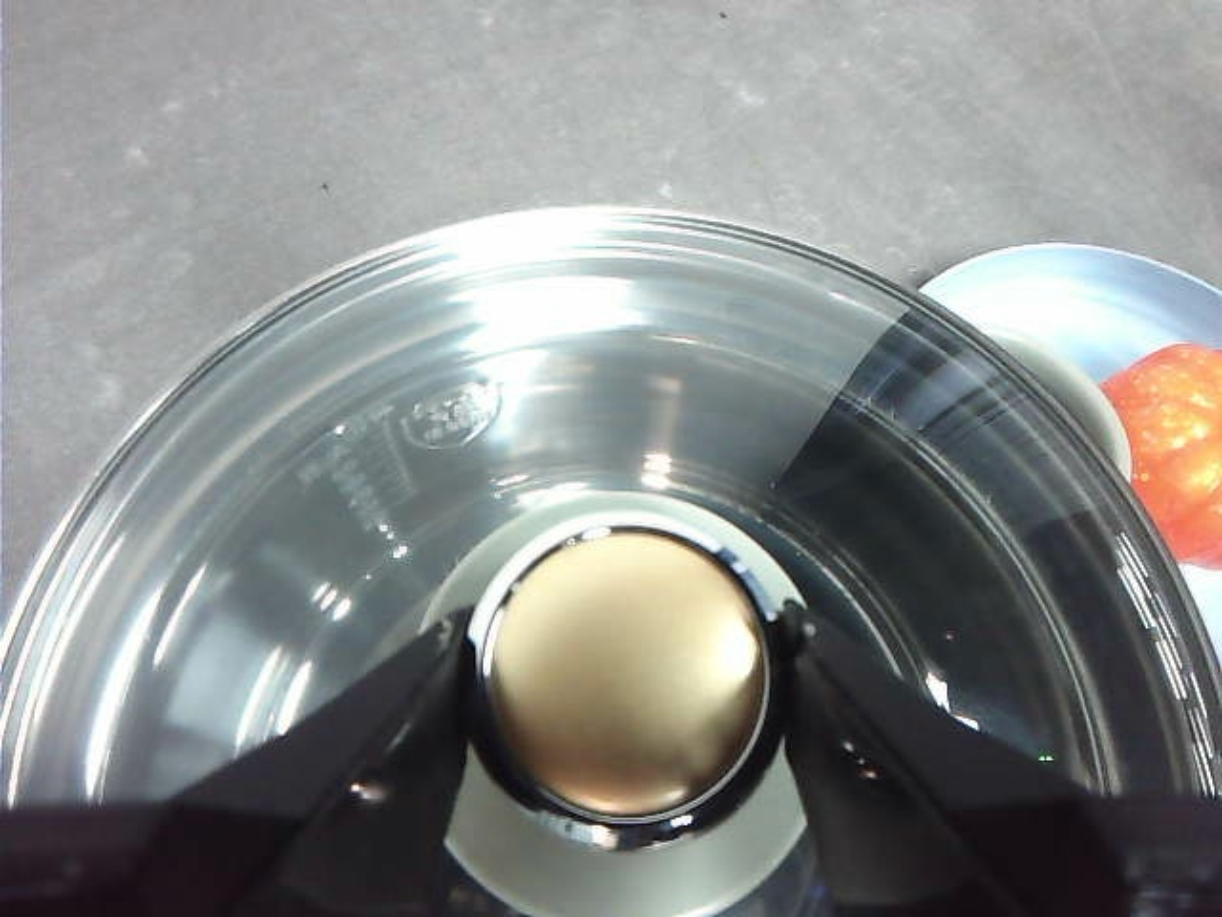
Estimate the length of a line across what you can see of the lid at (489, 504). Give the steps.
Physical size: about 20.6 cm
Edge pixels: (78, 508), (1130, 499)
Apparent size = sqrt((1130 - 78)^2 + (508 - 499)^2) = 1052 px
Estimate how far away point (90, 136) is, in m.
0.404
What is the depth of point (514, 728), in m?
0.112
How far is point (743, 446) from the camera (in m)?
0.200
